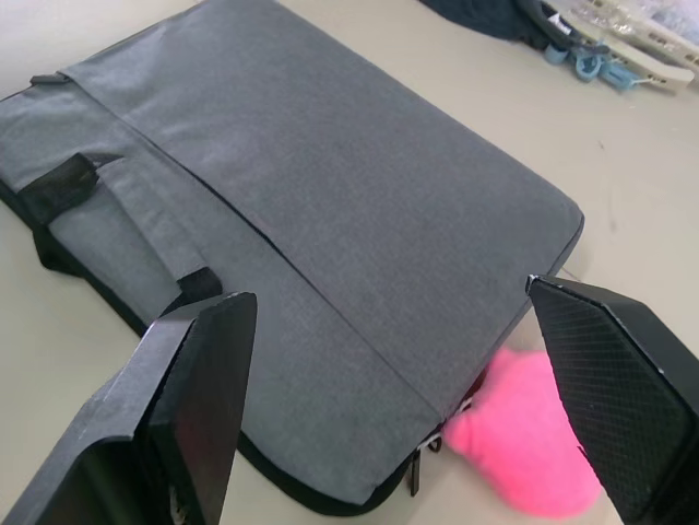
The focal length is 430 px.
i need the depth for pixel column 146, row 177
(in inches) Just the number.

11

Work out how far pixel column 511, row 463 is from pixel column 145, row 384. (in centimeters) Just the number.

21

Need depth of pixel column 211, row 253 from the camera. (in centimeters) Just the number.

25

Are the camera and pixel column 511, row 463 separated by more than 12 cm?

Yes

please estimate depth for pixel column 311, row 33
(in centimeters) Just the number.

39

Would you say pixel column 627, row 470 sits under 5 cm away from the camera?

No

